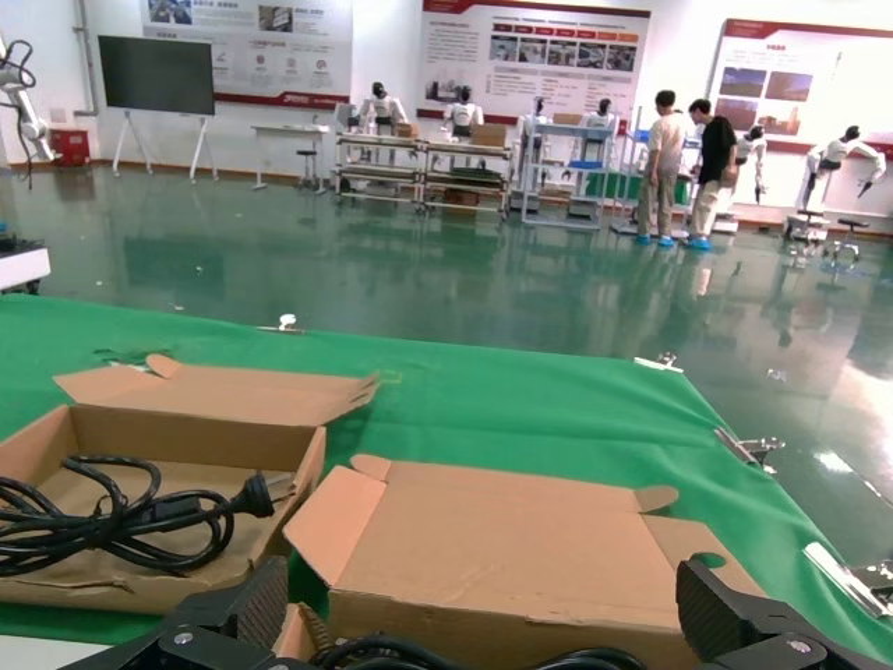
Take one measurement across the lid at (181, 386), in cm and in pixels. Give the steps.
Real size: about 30.9 cm
Opposite edges: (68, 375), (365, 404)
Size in the image = sqrt((365 - 68)^2 + (404 - 375)^2) = 298 px
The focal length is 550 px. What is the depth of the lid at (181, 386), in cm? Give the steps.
Depth = focal length * real size / size in the image = 550 * 30.9 / 298 = 57.0 cm
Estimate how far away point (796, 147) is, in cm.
609.0
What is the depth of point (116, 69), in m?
5.83
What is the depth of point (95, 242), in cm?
416.1
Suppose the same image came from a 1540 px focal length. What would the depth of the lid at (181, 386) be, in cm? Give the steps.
Depth = focal length * real size / size in the image = 1540 * 30.9 / 298 = 159.7 cm
